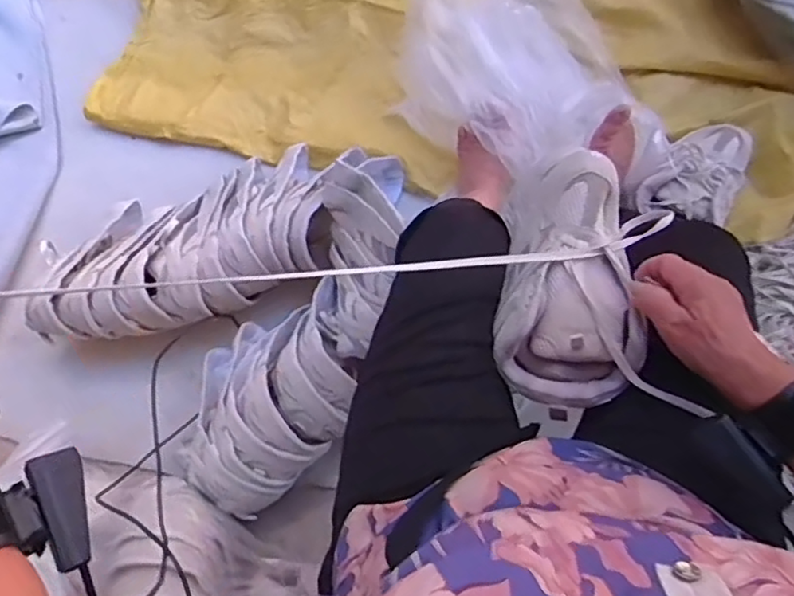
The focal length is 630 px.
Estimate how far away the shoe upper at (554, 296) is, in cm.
59.3
